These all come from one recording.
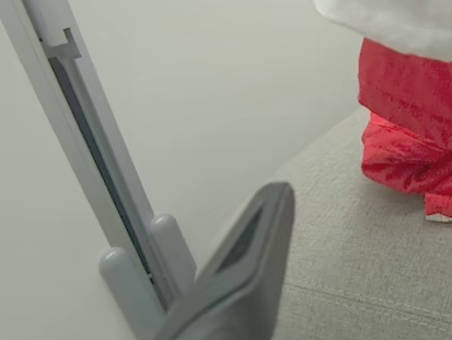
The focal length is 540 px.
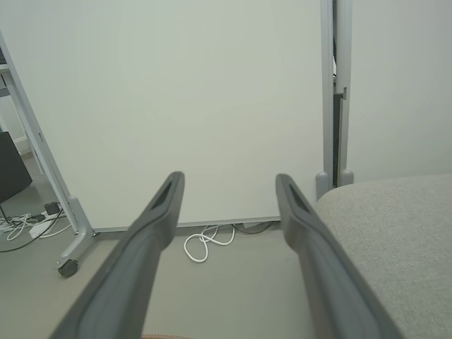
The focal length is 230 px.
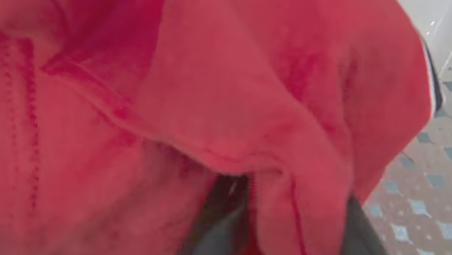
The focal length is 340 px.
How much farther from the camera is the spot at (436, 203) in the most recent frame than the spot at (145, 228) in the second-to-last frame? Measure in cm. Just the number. 2.8
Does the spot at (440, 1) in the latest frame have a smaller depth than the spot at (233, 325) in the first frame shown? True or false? False.
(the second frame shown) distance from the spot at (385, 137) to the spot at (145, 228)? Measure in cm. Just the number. 78.8
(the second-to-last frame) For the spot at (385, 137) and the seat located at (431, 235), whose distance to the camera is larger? spot at (385, 137)
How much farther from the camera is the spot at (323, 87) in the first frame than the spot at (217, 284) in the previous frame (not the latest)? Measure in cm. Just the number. 29.7
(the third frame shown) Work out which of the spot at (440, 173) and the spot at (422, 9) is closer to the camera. spot at (440, 173)
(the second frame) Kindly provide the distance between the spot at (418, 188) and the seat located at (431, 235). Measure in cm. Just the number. 13.5
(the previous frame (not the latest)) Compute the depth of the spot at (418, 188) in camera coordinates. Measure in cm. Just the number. 38.6
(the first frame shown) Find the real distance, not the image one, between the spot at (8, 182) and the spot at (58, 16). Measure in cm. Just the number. 18.8
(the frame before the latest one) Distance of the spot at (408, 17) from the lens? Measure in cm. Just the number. 53.8
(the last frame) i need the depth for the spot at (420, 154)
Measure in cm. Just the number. 12.0
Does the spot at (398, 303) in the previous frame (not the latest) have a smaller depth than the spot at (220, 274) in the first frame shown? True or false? False.
